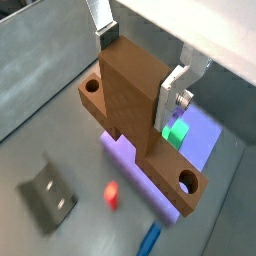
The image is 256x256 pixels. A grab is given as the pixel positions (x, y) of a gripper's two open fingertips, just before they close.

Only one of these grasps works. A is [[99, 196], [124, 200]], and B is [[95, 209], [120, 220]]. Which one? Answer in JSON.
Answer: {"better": "A", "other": "misses"}

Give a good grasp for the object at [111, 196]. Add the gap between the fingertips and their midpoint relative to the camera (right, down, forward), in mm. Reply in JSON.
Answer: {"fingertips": [[101, 200], [122, 192]], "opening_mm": 44, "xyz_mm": [-27, 108, 326]}

